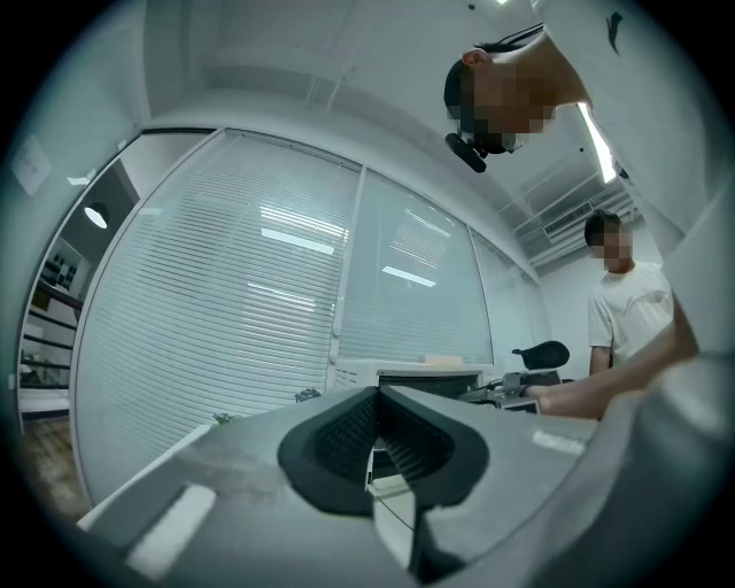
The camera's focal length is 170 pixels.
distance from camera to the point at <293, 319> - 582 millimetres
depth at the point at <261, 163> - 730 millimetres
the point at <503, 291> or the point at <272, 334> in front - the point at <272, 334>
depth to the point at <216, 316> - 465 millimetres
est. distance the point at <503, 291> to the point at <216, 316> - 2022 millimetres
